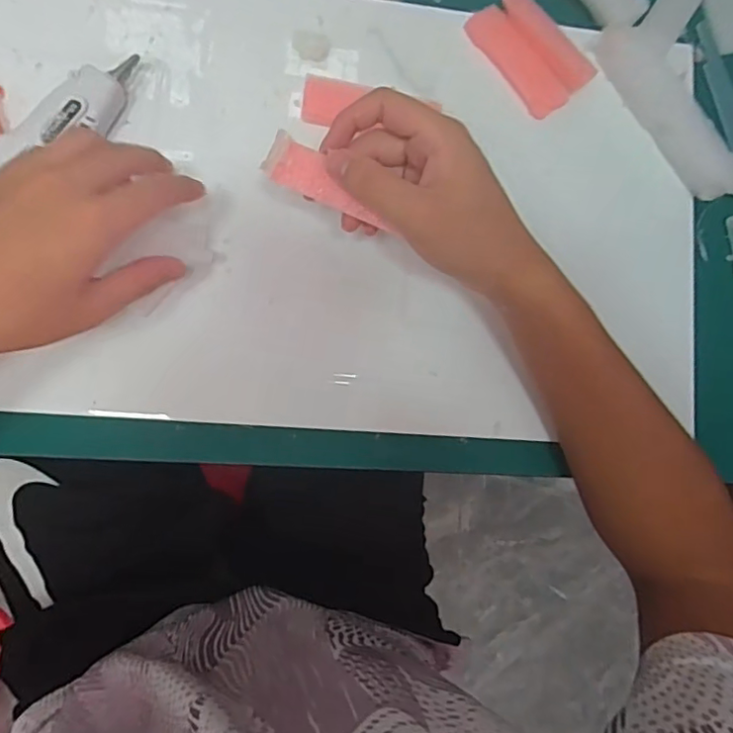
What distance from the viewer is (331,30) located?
1.238ft

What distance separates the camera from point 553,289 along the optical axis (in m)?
0.31

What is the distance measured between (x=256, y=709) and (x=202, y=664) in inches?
2.67

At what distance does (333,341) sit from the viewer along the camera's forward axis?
1.215ft

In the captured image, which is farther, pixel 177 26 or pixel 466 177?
pixel 177 26

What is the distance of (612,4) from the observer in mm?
393

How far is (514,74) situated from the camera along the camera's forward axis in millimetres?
394

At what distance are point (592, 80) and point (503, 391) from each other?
0.23 metres

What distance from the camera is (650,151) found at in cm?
40.5

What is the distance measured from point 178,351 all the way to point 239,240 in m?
0.08

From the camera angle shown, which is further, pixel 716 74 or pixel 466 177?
pixel 716 74

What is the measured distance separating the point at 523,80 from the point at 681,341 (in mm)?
214

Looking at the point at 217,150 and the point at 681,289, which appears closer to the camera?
the point at 217,150

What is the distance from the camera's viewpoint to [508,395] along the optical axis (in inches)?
14.88

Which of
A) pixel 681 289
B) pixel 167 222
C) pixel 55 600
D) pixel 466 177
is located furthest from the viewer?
pixel 55 600

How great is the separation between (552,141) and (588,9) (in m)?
0.10

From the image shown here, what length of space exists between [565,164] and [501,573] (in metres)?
0.96

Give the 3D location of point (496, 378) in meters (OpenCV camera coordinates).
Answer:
(0.086, 0.007, 0.376)

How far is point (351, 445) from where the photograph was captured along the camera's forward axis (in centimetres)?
37.6

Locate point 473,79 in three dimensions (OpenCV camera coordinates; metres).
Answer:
(0.075, -0.202, 0.391)

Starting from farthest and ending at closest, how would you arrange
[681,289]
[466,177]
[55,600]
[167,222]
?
1. [55,600]
2. [681,289]
3. [167,222]
4. [466,177]

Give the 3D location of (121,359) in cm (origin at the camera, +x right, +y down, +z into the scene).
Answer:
(-15.2, -0.5, 34.6)

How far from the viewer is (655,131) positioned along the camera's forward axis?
0.40 meters
